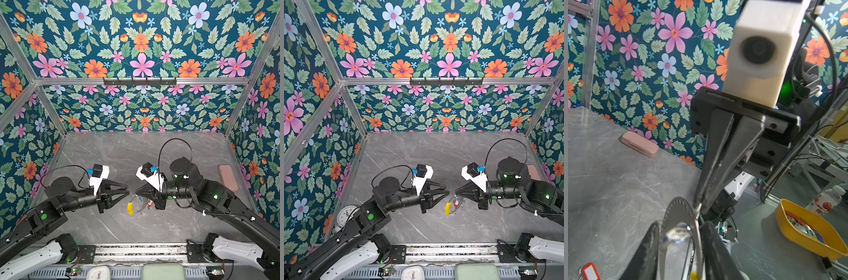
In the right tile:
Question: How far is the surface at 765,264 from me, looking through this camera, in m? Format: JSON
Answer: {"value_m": 0.520}

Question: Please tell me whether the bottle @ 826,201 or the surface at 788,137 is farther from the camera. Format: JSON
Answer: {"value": "bottle @ 826,201"}

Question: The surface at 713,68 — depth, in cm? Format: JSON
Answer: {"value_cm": 65.8}

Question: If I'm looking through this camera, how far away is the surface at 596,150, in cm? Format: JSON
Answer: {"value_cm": 53.5}

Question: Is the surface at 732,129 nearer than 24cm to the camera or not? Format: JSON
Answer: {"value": true}

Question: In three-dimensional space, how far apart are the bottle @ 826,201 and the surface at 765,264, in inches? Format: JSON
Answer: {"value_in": 18.2}

